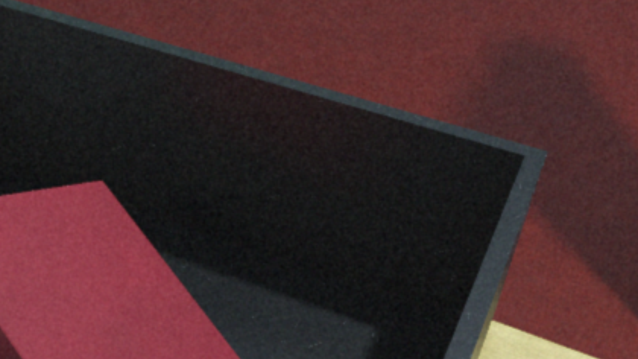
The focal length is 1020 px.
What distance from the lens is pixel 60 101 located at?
0.862 meters

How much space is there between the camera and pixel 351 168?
2.608ft

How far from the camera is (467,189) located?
0.770 m

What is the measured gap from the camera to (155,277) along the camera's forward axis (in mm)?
750

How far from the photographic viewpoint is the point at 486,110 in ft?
8.204

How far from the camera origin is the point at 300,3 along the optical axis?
9.306 feet

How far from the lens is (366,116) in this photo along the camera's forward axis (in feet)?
2.512
